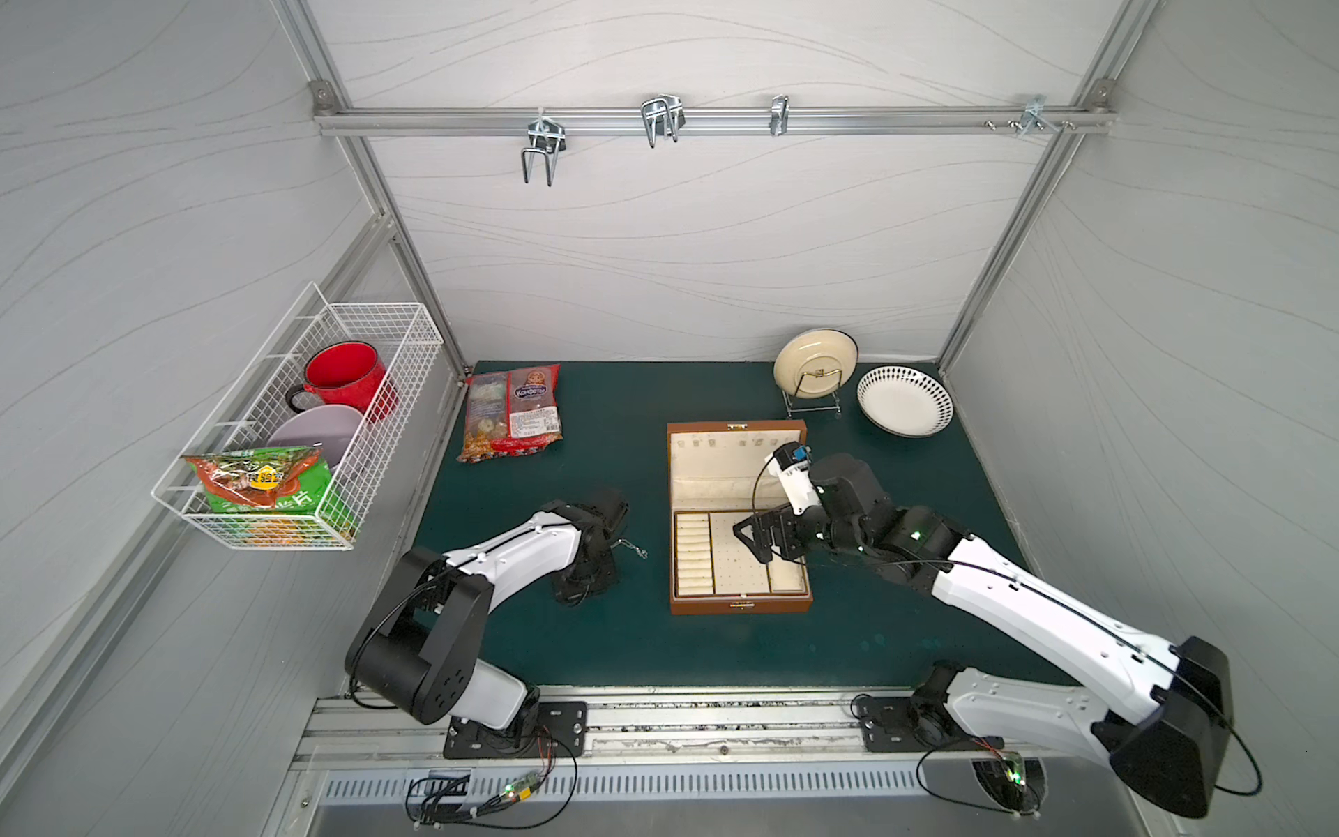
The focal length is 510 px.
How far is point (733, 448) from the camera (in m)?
0.87
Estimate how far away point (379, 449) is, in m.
0.65
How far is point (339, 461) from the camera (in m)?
0.58
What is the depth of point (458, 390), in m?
1.25
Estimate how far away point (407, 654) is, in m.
0.44
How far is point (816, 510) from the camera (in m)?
0.66
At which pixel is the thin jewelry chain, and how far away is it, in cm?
(644, 554), 93.1 cm
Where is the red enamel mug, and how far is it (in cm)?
(349, 372), 66.6 cm
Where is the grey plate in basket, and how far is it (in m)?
(337, 422), 0.647 m
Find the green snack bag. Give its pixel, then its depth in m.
(288, 480), 0.542 m
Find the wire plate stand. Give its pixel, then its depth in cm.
(835, 409), 112.3 cm
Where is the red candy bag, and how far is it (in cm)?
(511, 411), 108.3 cm
